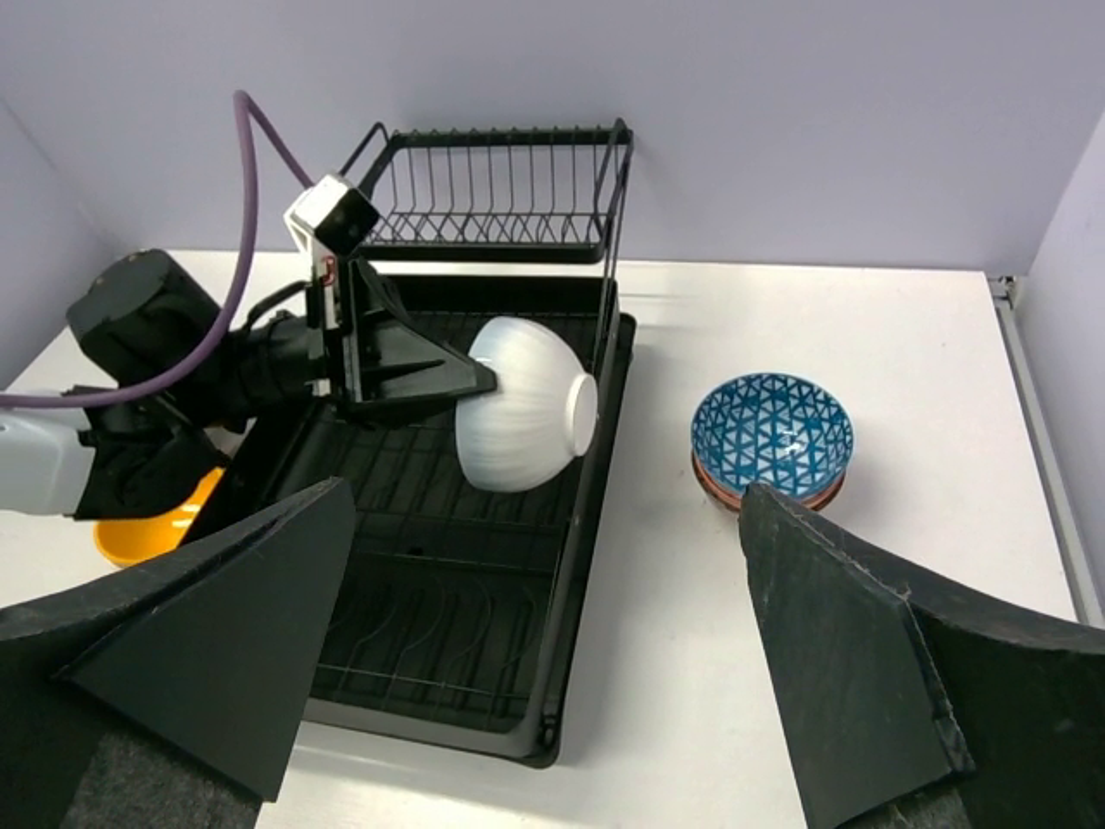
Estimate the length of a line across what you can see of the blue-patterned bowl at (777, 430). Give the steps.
Actual size ≈ 11.7 cm
Opposite edges: (692, 428), (852, 442)
Size in pixels = √((852 - 692)² + (442 - 428)²) = 161 px
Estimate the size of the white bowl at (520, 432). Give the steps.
Actual size ≈ 10.7 cm
Opposite edges: (526, 320), (526, 489)
Size in pixels = 489 - 320 = 169 px
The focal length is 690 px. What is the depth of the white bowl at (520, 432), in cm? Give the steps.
Depth = focal length × actual size / size in pixels = 690 × 10.7 / 169 = 43.7 cm
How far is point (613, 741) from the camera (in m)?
0.467
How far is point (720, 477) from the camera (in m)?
0.531
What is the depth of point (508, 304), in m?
0.692
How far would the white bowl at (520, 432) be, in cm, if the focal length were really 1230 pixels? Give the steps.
Depth = focal length × actual size / size in pixels = 1230 × 10.7 / 169 = 77.9 cm
